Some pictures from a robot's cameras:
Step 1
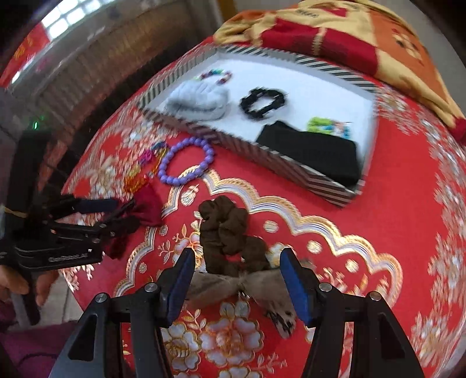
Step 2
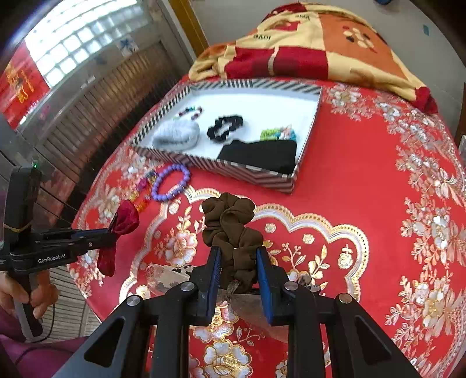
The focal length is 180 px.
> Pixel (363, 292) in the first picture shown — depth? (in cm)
12.3 centimetres
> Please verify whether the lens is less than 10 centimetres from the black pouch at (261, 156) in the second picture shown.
Nope
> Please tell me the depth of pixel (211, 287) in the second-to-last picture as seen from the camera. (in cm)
12.6 centimetres
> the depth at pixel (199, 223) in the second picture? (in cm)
22.4 centimetres
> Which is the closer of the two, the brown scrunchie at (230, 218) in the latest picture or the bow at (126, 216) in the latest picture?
The brown scrunchie
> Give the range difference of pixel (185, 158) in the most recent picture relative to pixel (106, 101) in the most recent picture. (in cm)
-15.3 centimetres
